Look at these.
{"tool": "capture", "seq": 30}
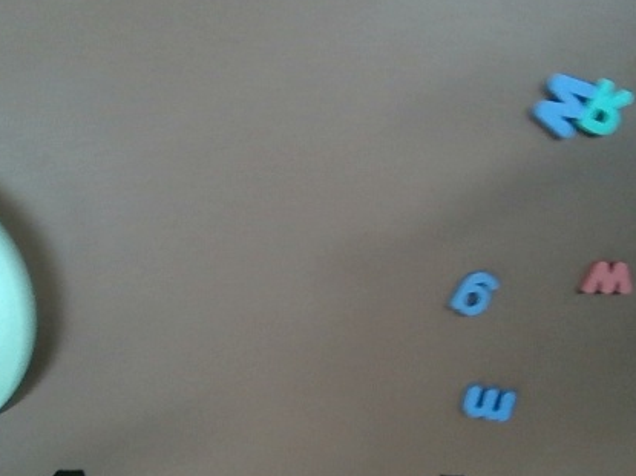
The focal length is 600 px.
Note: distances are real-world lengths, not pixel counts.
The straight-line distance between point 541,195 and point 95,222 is 12.4 inches.
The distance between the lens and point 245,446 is 17.4 inches.
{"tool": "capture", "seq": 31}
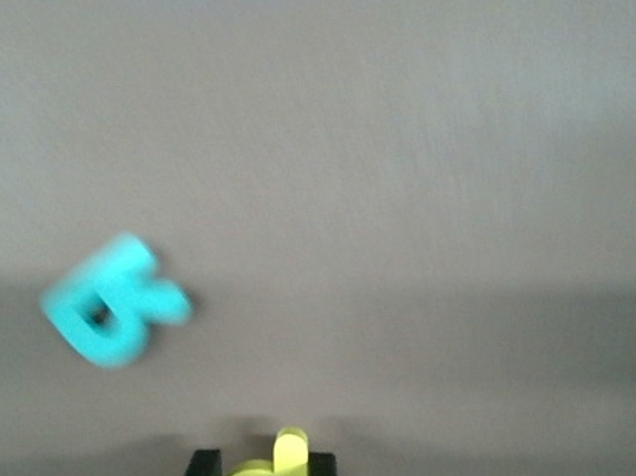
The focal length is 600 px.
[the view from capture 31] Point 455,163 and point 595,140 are 1.7 inches apart.
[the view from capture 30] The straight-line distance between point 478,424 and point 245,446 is 7.1 inches.
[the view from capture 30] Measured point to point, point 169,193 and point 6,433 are 8.6 inches apart.
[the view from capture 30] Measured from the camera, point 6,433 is 16.6 inches away.
